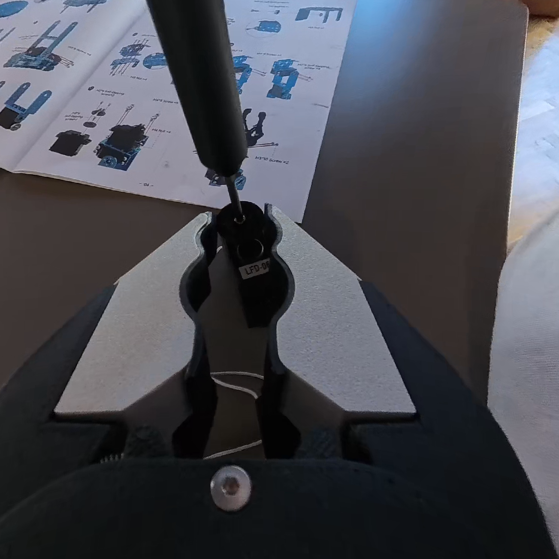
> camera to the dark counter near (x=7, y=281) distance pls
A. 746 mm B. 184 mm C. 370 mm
B
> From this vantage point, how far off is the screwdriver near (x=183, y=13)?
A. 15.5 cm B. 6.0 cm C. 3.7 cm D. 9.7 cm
B
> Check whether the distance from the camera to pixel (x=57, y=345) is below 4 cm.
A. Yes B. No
B
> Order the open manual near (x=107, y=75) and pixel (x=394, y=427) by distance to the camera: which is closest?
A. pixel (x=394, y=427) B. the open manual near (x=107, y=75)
A
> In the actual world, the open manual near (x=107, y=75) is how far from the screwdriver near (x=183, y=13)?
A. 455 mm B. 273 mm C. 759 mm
B
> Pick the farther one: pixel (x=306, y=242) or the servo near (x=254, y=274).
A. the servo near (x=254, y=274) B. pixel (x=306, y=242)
A
